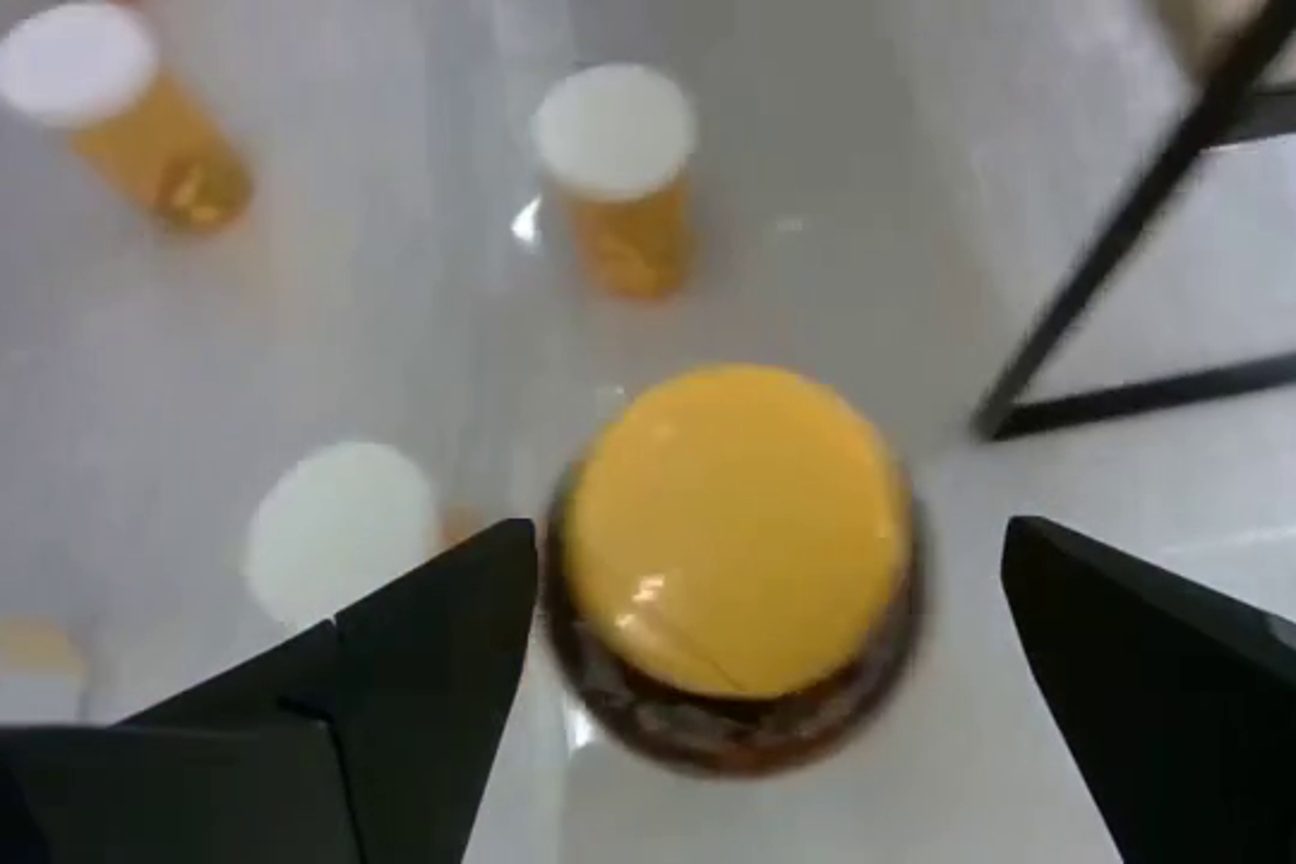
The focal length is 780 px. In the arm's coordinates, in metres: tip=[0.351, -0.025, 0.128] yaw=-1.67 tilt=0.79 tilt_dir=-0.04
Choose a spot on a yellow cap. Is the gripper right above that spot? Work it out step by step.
Yellow cap: pixel (733, 558)
Spot straight below the gripper: (788, 569)
Offset right in the image ≈ -0.008 m
Offset up in the image ≈ 0.001 m
Image right, in the arm's axes = (cos(yaw), sin(yaw)) = (cos(-1.67), sin(-1.67)) = (-0.099, -0.995)
Image up, in the arm's axes = (-sin(yaw), cos(yaw)) = (0.995, -0.099)
Move = offset right × image right + offset up × image up = -0.008 × (-0.099, -0.995) + 0.001 × (0.995, -0.099) = (0.002, 0.008) m
Goal = tip + move = (0.351, -0.025) + (0.002, 0.008) = (0.353, -0.017) m
Length of the move = √(0.002² + 0.008²) = 0.008 m
Lined up (within 0.02 m)? 0.008 < 0.02, so yes
